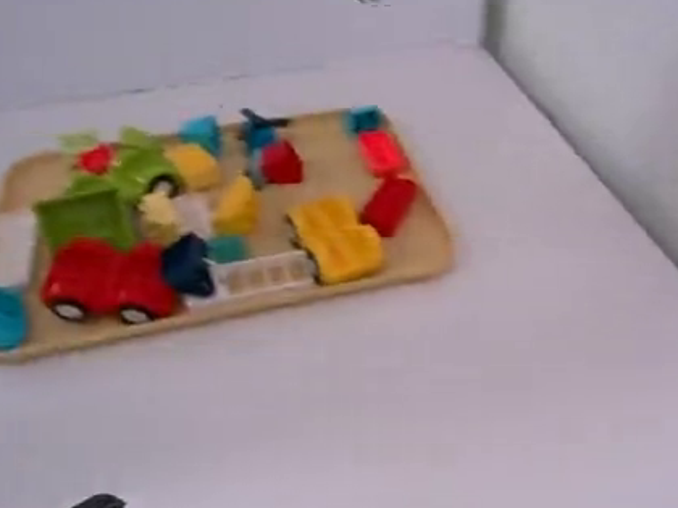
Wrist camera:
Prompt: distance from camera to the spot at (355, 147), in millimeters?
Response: 665 millimetres.

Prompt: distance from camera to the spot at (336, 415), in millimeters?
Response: 428 millimetres.

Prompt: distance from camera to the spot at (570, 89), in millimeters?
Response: 683 millimetres.

